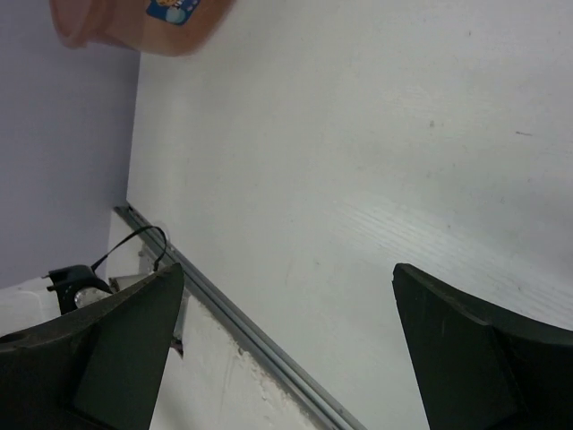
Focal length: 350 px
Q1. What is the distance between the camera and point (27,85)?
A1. I'd estimate 622 millimetres.

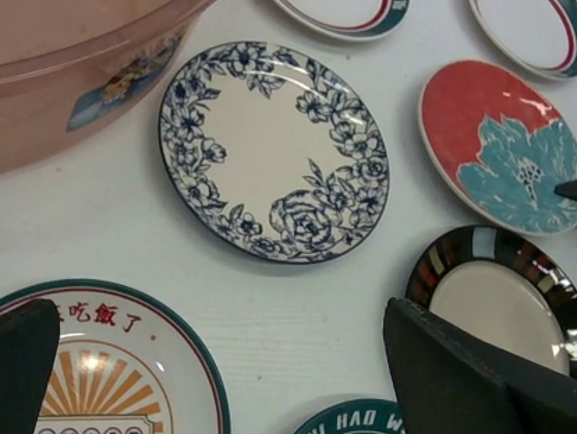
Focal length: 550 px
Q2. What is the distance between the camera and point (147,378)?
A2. I'd estimate 369 millimetres.

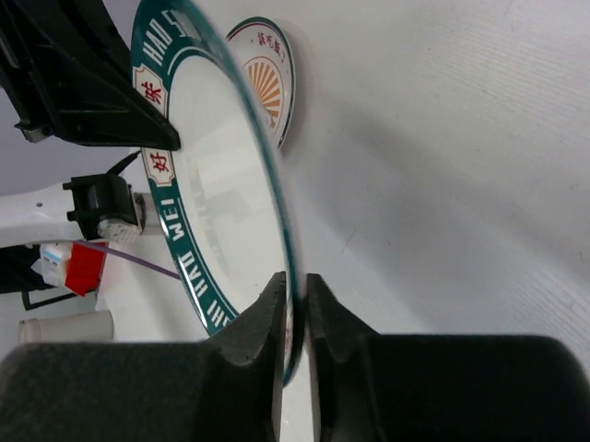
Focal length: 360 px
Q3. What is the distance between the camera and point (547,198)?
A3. I'd estimate 227 millimetres.

